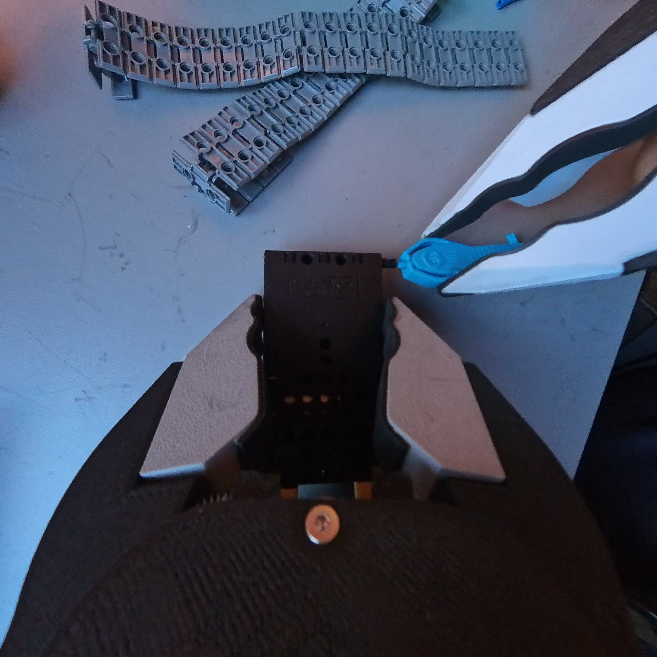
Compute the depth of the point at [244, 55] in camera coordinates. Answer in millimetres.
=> 162 millimetres.
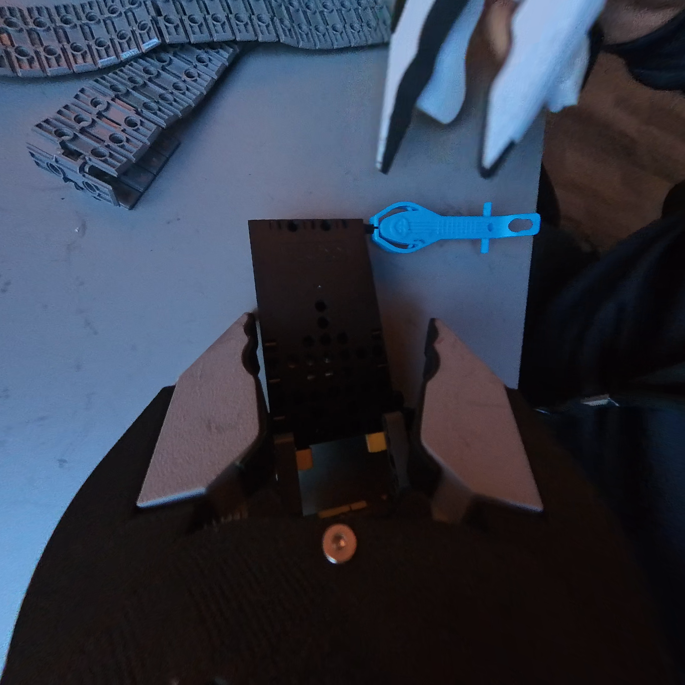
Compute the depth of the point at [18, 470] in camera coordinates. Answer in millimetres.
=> 122 millimetres.
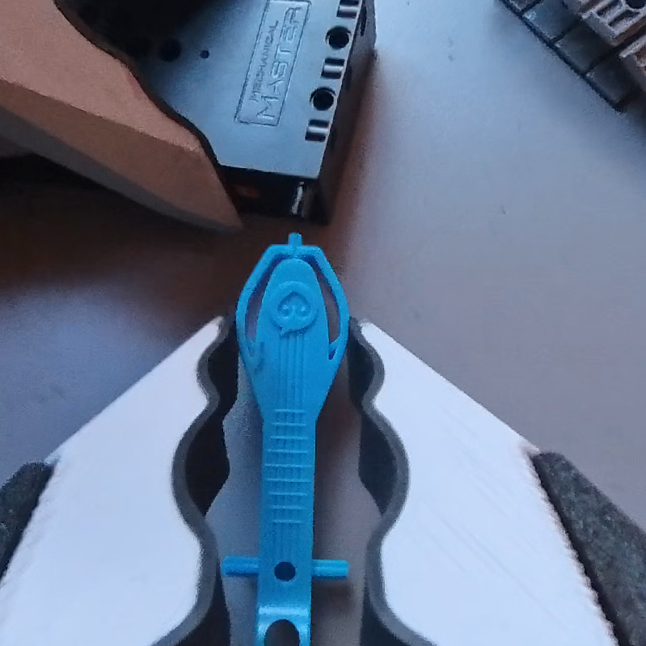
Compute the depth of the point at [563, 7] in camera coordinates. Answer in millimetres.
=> 183 millimetres.
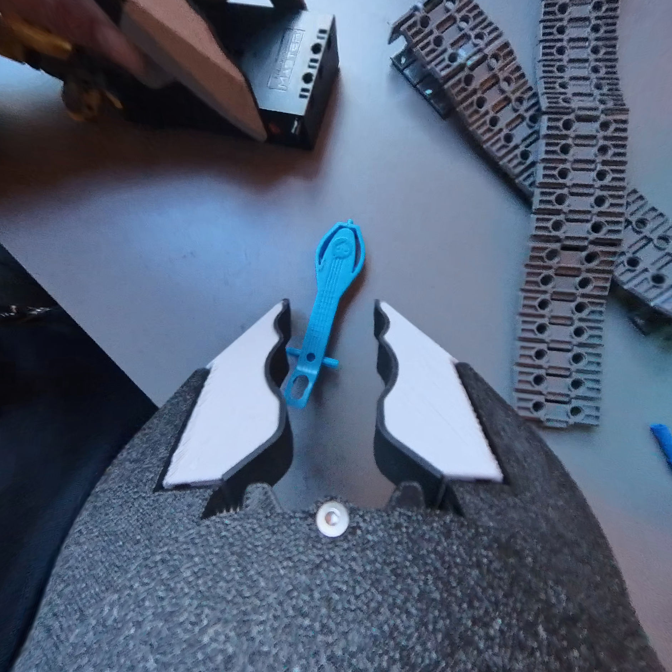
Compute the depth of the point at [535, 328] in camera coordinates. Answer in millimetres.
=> 138 millimetres.
